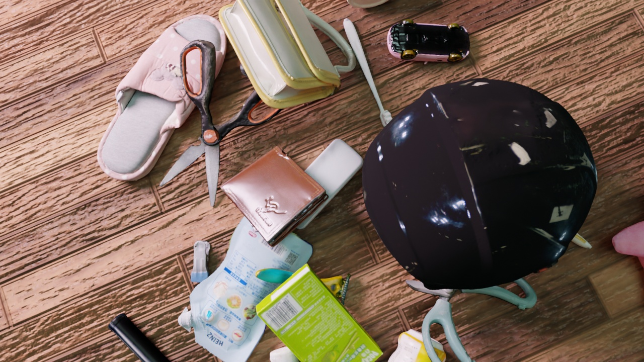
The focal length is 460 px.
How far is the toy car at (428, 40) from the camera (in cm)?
66.6
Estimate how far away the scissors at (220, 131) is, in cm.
62.7
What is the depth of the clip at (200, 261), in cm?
63.6
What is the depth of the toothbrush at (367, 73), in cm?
67.1
